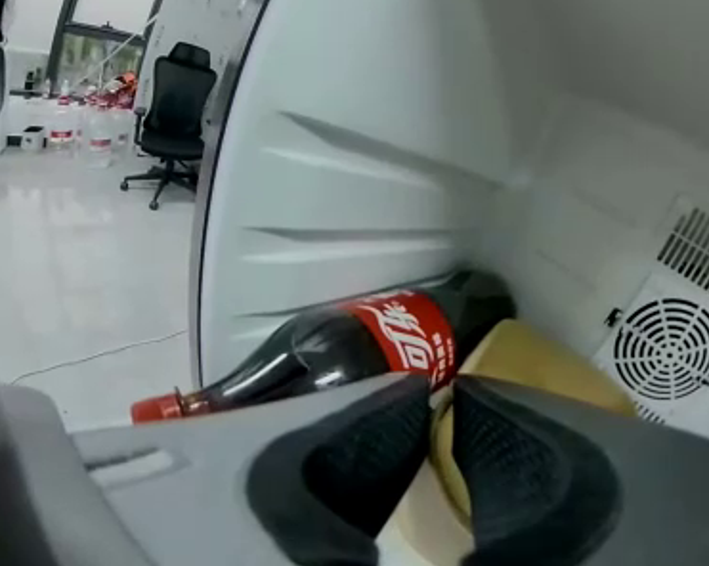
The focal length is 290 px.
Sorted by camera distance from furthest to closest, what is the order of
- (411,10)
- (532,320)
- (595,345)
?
(532,320)
(595,345)
(411,10)

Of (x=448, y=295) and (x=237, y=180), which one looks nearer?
(x=237, y=180)

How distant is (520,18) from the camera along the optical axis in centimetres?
9.0

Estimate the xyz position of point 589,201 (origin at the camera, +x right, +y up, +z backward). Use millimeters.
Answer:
(170, 56, -159)

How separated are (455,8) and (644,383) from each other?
267 millimetres

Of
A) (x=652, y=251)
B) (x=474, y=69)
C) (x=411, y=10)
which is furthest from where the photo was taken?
(x=652, y=251)

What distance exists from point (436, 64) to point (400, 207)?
0.071 meters

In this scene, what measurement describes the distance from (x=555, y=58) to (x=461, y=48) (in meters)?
0.093

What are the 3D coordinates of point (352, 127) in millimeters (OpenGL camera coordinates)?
(-3, 56, -98)

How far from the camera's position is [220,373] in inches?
5.57

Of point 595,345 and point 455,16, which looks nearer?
point 455,16

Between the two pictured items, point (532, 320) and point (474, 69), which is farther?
point (532, 320)

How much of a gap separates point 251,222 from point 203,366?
0.079 m

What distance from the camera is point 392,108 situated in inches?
3.96

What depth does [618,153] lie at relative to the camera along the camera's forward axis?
0.444 feet

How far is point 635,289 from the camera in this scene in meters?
0.143

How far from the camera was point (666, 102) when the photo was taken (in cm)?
8.1

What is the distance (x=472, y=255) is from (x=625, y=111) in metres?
0.169

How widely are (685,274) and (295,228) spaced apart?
0.243 metres

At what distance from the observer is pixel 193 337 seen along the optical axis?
0.448ft

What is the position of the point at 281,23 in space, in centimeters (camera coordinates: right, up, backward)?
(-2.6, 7.0, -6.4)

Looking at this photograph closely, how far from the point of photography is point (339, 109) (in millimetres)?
90

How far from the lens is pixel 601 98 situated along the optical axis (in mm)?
127
